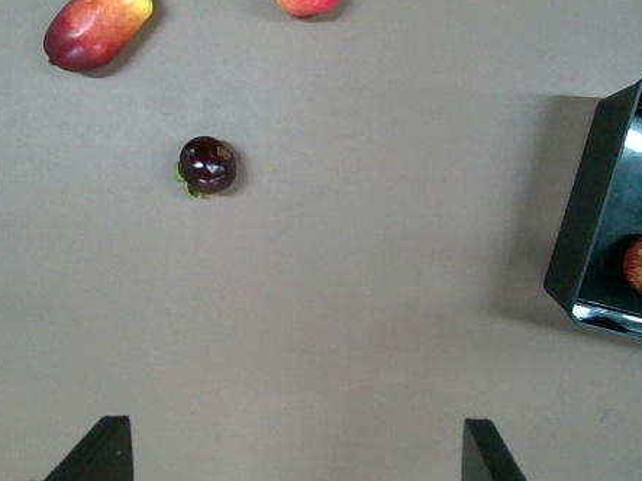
Question: Calculate the gripper-frame translation, excluding approach, that aligns the gripper with the small dark round fruit at pixel (206, 167). Give it in millimeters. Reply in plain English.
Answer: 118 millimeters left and 95 millimeters up in the tool frame.

Question: Tell me how much farther the gripper must advance to line up with the small dark round fruit at pixel (206, 167). Give it in millimeters. Reply in plain English.
Answer: 417 millimeters forward.

